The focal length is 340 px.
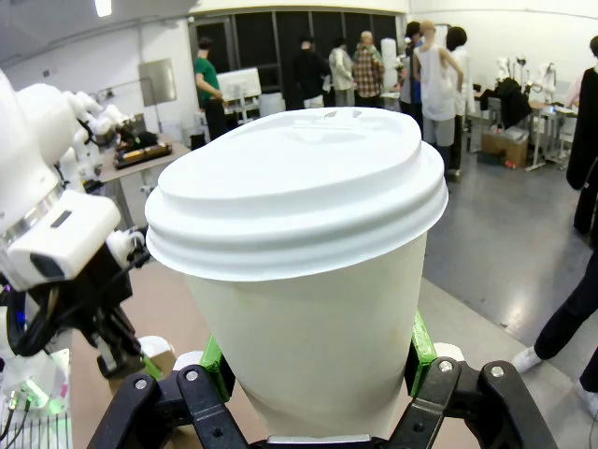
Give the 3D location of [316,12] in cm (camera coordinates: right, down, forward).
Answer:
(34.8, -442.9, 591.0)

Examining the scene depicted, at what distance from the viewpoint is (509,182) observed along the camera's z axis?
3.338 m

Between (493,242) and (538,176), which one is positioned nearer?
(493,242)

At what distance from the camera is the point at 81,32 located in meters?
4.186

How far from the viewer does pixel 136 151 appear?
2.091m

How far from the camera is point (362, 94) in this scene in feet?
15.732

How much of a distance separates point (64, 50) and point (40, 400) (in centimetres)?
612.0

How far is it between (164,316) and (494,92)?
14.891ft

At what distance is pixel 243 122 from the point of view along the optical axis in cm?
489.8

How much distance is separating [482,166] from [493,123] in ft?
2.126

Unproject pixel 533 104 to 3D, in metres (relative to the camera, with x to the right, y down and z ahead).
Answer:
(3.028, -1.638, 3.426)

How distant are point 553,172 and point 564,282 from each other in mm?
2561

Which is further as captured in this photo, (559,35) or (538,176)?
(559,35)

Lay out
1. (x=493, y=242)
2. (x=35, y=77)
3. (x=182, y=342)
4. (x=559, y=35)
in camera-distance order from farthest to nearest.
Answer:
1. (x=35, y=77)
2. (x=559, y=35)
3. (x=493, y=242)
4. (x=182, y=342)

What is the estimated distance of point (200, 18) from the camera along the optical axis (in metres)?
5.105

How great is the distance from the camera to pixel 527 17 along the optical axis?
13.790 ft

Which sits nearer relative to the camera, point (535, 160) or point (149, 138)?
point (149, 138)

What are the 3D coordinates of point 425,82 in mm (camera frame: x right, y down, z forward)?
(1104, -1297, 2641)

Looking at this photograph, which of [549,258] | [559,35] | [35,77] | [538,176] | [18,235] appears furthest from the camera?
[35,77]

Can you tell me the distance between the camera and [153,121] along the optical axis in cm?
552.1

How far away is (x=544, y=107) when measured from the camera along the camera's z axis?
11.112 feet

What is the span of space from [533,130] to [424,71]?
8.225ft

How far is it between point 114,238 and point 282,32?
6760 millimetres
